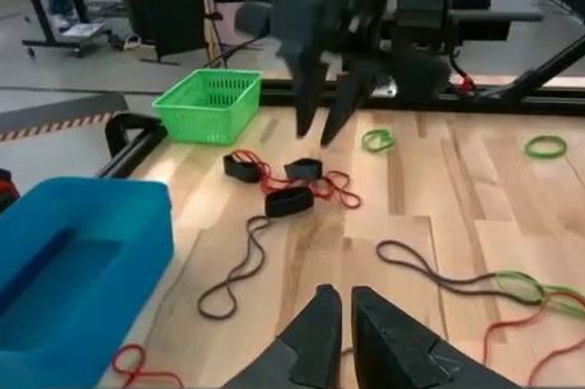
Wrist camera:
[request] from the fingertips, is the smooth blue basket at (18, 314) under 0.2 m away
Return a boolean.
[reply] False
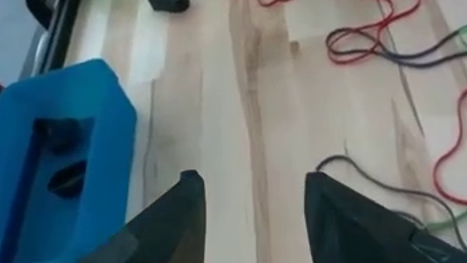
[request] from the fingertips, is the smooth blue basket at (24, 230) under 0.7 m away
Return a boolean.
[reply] True
